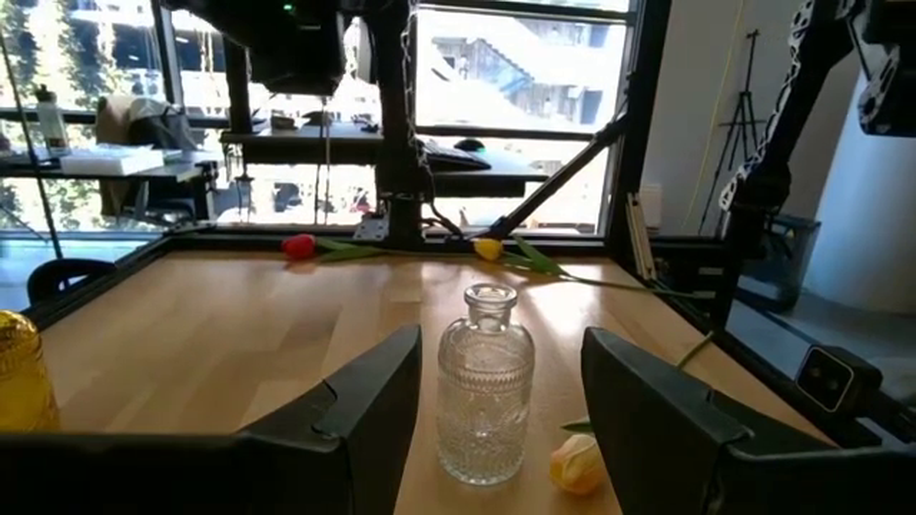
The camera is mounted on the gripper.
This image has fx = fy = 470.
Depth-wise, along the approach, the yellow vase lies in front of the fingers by 0.15 m.
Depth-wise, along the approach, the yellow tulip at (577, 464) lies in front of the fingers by 0.15 m.
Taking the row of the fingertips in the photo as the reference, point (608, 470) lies below it.
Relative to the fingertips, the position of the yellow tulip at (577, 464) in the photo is lower.
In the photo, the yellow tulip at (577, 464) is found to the right of the gripper.
